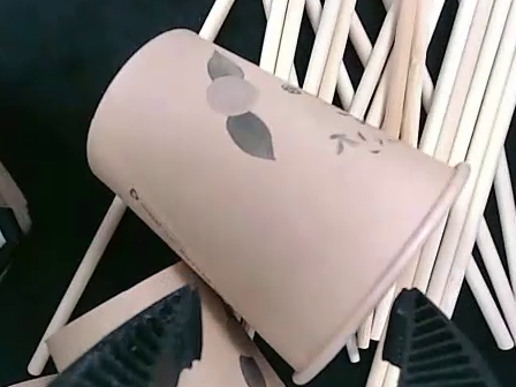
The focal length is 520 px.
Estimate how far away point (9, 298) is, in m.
0.19
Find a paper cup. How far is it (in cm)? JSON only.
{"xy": [265, 196], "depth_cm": 12.3}
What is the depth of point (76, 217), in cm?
19.0
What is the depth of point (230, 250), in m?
0.13
